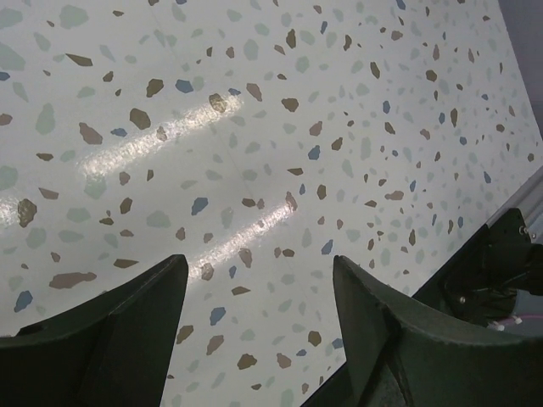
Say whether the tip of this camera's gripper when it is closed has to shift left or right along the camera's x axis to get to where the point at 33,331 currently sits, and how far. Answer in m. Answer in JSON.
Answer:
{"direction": "left", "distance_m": 0.043}

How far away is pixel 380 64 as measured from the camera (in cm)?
39.6

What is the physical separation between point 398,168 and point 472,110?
17.4cm

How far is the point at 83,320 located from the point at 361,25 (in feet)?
1.358

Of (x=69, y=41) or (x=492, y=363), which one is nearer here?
(x=492, y=363)

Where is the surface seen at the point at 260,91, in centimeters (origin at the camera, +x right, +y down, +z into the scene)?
(-1.6, -11.3, 32.6)

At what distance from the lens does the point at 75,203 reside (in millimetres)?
256

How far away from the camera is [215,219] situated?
12.03 inches

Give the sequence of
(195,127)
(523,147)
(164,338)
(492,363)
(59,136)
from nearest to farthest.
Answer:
(492,363) < (164,338) < (59,136) < (195,127) < (523,147)

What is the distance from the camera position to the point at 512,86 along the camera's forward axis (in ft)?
1.696

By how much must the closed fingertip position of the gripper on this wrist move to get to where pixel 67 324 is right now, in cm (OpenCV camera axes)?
(-3.9, 0.2, -7.5)

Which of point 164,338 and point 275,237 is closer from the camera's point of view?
point 164,338

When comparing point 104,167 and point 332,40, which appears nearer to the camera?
point 104,167

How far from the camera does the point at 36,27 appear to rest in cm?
24.6

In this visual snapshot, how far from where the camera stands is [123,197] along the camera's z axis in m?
0.271

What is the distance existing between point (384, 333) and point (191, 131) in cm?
25.9

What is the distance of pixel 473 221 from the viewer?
471 millimetres

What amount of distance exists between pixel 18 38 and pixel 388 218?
1.267 feet

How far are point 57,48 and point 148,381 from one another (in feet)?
0.866

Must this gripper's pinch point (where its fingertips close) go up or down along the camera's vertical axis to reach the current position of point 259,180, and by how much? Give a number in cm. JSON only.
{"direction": "up", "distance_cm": 5.0}

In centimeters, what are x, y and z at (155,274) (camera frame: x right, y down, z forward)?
(-4.2, 2.3, 11.4)

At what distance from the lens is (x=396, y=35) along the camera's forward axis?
1.340 feet

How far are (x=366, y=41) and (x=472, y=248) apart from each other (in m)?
0.311

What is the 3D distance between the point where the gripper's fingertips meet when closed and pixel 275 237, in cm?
18.4

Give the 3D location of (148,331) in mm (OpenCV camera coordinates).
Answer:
(-40, 39, 103)

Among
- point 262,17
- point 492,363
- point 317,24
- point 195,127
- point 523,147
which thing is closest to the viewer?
point 492,363

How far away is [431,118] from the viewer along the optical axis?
1.425 ft
